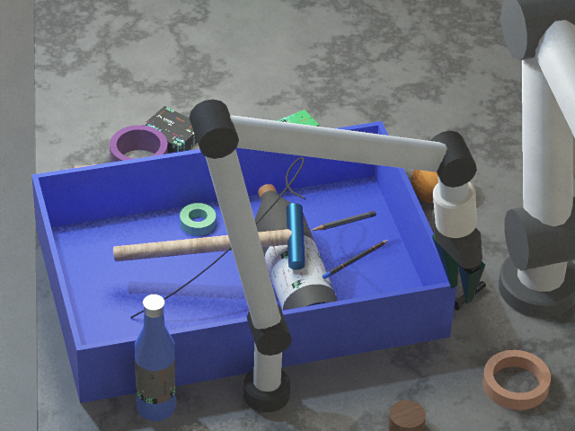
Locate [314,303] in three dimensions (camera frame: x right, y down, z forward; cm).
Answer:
(4.1, 13.7, 305.2)

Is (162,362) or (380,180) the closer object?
(162,362)

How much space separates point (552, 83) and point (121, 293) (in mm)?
788

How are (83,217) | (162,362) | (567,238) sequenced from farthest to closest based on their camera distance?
(83,217)
(567,238)
(162,362)

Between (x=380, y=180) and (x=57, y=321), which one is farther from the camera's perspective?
(x=380, y=180)

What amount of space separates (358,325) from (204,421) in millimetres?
285

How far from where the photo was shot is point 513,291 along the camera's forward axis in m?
3.162

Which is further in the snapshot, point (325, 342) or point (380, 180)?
point (380, 180)

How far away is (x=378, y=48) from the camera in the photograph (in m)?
3.663

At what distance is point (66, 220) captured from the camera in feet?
10.761

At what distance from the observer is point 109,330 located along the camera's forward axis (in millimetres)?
3115

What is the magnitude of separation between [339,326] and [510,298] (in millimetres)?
311

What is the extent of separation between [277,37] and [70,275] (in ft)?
2.378

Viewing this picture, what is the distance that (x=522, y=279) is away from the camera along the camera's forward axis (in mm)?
3171

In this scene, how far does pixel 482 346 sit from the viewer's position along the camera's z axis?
312.0 cm

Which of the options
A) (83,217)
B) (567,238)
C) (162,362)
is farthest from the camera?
(83,217)

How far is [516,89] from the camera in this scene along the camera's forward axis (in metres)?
3.588

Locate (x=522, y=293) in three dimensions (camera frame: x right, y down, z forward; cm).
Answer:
(37.9, 12.6, 316.0)

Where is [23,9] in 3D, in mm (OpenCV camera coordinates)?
(-666, -521, 4941)

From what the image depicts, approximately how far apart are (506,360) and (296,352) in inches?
12.99

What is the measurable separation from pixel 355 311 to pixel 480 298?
269mm

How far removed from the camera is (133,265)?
10.573ft

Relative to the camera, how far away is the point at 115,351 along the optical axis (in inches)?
116.07
